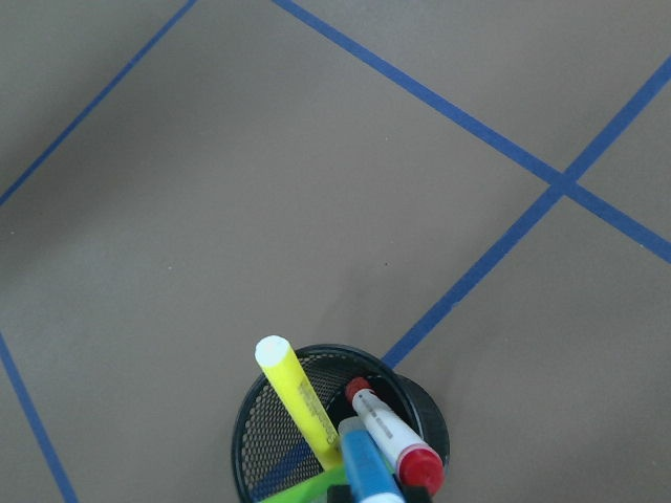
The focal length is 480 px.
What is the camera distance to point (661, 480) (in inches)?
9.54

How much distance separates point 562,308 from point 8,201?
520 mm

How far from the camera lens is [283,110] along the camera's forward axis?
405 mm

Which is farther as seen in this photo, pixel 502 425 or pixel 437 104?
pixel 437 104

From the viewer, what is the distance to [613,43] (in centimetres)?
32.3

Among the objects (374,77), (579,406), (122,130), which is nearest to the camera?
(579,406)

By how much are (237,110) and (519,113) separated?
0.23 m

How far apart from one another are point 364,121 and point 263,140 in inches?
3.43

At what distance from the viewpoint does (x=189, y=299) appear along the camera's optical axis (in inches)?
14.85

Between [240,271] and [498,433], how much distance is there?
0.21 m

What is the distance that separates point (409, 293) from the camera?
1.043 ft

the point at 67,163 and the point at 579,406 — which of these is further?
the point at 67,163

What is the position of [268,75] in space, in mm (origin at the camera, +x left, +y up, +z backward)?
(58, 152, -423)

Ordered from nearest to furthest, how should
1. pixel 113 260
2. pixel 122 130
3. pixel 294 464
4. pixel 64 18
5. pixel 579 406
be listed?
pixel 579 406
pixel 294 464
pixel 113 260
pixel 122 130
pixel 64 18

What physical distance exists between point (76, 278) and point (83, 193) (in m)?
0.09

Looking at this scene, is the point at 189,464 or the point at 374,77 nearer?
the point at 189,464

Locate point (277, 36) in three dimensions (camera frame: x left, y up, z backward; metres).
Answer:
(0.053, 0.192, -0.435)

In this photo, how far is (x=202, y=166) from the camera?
16.40 inches

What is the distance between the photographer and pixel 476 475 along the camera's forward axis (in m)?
0.27

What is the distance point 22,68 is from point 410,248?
52.2 centimetres

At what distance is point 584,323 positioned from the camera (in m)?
0.28

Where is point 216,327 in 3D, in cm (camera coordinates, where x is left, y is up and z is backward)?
(8.9, -5.8, -36.1)

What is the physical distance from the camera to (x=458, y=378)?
29.1 cm
